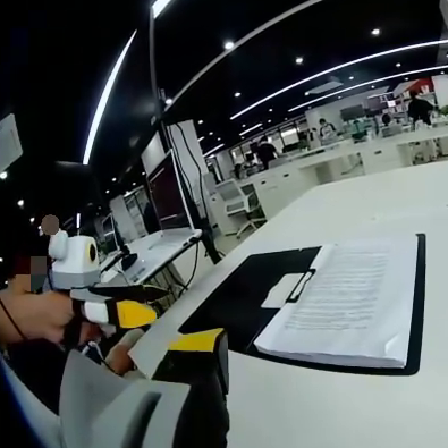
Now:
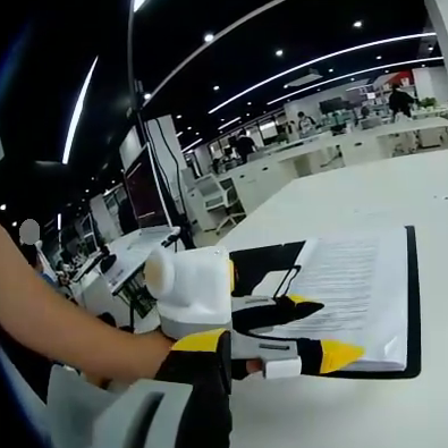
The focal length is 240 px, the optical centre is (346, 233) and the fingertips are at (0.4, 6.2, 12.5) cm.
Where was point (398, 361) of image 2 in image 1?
[398, 358]
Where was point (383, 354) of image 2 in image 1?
[384, 351]
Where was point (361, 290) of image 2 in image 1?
[369, 293]
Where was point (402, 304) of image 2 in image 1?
[407, 306]
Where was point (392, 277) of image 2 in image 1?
[400, 281]
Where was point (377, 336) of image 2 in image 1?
[379, 334]
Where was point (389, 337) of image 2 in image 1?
[391, 336]
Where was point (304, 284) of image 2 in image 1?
[317, 286]
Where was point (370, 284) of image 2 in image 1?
[378, 287]
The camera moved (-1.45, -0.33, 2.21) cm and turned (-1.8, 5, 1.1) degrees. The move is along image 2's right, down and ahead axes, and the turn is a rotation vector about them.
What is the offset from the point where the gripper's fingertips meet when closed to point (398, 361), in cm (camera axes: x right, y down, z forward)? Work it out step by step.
In image 1: (398, 358)
Lens distortion: large, but it mostly cancels out here
Corrected for the turn = (398, 358) rotated by (1.8, -5, -1.1) degrees = (378, 346)
Shift in x = 378 - 398 = -20 px
Pixels from centre = 378 - 346 = 32 px
Depth = (focal length · move right - pixels from centre · move ahead) / shift = (240 · (-1.45) - 32 · 2.21) / (-20) = (-348 - 70.72) / (-20) = -418.72 / (-20) = 20.9 cm
Right of the camera ≈ 5.2 cm
Down from the camera ≈ 12.7 cm
Offset = (right, down, depth) - fingertips = (5.2, 12.7, 20.9) - (0.4, 6.2, 12.5) = (4.8, 6.5, 8.4) cm
Between the fingers? no
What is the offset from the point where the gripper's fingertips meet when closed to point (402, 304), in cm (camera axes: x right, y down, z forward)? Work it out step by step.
In image 1: (407, 306)
Lens distortion: too large to triangulate
Estimated depth ≈ 28.8 cm
Right of the camera ≈ 7.0 cm
Down from the camera ≈ 9.0 cm
Offset = (right, down, depth) - fingertips = (7.0, 9.0, 28.8) - (0.4, 6.2, 12.5) = (6.6, 2.8, 16.3) cm
Between the fingers? no
